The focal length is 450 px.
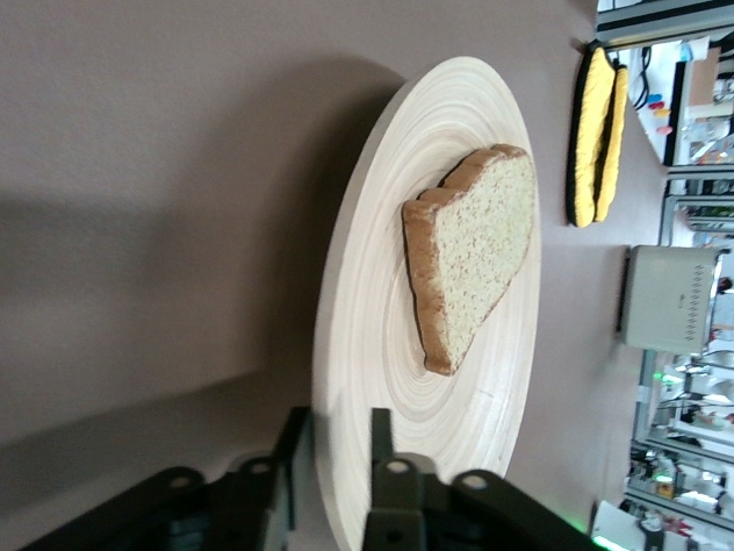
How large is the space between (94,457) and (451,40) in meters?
0.315

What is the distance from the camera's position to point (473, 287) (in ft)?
0.915

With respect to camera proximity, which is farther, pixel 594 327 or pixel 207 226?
pixel 594 327

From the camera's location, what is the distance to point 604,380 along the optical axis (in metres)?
0.994

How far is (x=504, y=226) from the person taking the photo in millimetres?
305

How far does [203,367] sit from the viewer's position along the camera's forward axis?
0.598 feet

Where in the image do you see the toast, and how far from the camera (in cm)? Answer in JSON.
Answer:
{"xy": [475, 258], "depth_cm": 27.5}

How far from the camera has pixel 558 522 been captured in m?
0.095

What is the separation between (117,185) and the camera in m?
0.150

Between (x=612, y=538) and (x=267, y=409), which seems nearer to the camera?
(x=267, y=409)

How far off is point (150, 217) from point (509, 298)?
0.284 meters

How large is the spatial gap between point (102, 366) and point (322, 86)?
156 millimetres

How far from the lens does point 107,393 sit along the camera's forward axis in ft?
0.504

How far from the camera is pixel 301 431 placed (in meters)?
0.141

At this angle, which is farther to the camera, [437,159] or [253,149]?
[437,159]

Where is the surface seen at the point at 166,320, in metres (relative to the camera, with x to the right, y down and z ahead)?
(-0.075, 0.017, 0.168)

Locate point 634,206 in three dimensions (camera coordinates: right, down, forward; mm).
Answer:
(649, -167, 1081)

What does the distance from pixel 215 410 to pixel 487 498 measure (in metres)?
0.126
